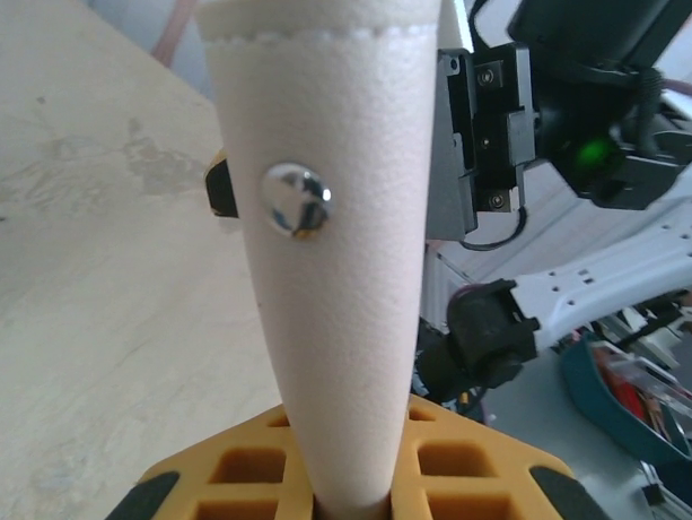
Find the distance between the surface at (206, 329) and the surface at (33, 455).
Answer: 150 millimeters.
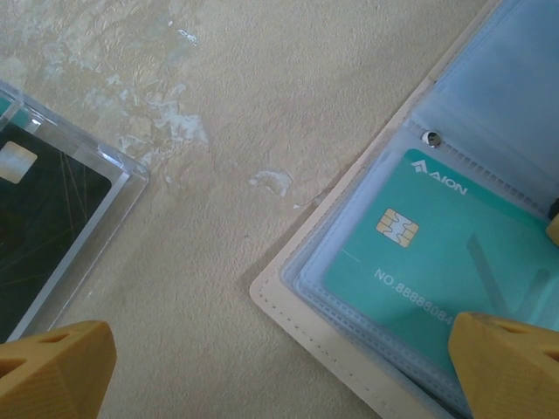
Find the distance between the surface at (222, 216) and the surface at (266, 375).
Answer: 56 millimeters.
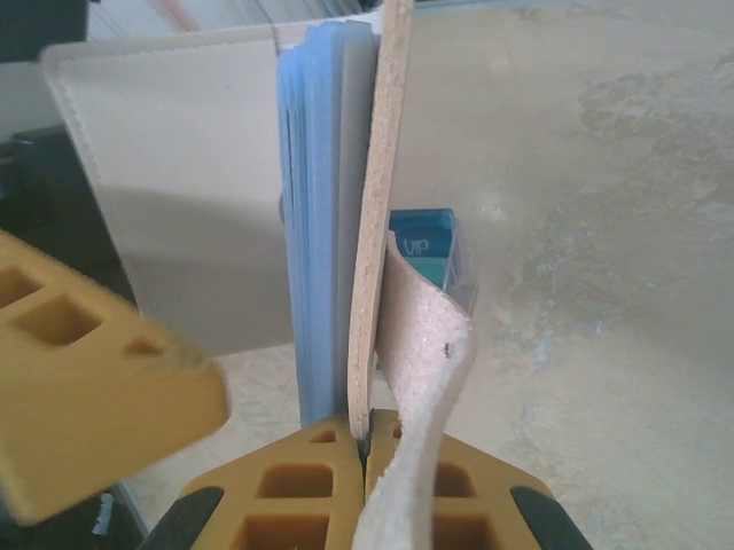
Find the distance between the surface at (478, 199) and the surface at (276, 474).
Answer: 388 millimeters.
